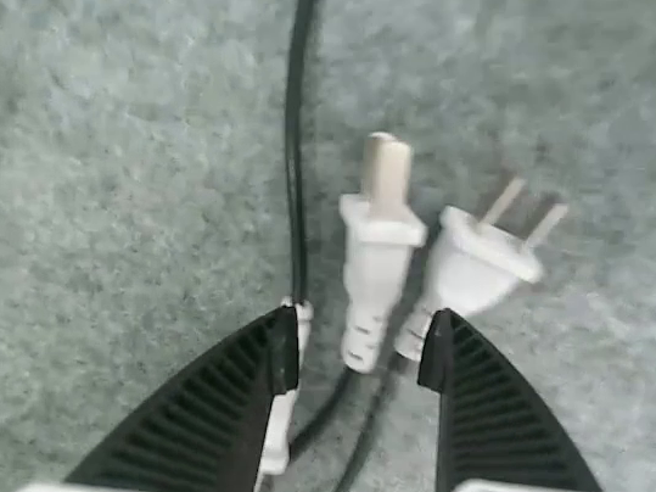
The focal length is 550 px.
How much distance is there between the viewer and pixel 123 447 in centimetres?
8.8

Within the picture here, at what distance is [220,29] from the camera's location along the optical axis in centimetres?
12.1

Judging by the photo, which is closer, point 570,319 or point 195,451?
point 195,451

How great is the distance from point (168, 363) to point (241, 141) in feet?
0.212

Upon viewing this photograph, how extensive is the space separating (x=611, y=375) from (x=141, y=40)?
152 millimetres

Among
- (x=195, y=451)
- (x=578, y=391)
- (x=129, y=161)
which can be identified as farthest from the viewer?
(x=578, y=391)

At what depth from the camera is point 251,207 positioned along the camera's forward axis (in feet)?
0.449

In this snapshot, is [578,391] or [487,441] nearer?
[487,441]

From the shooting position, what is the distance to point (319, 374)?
0.158 m

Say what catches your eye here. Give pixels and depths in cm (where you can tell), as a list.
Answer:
- straight plug [376, 250]: 13.3 cm
- long cord [295, 104]
- tilted plug [480, 262]: 13.6 cm

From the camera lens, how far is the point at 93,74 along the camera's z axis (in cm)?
12.3

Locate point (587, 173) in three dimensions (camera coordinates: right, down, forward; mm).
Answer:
(64, -18, 138)

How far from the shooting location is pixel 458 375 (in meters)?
0.108

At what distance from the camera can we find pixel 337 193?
0.138m

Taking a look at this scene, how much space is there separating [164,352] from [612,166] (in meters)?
0.125

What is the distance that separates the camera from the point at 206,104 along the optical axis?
0.127 m

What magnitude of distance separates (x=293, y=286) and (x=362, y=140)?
0.137 feet

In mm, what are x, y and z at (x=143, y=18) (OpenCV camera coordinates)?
(-40, -49, 119)
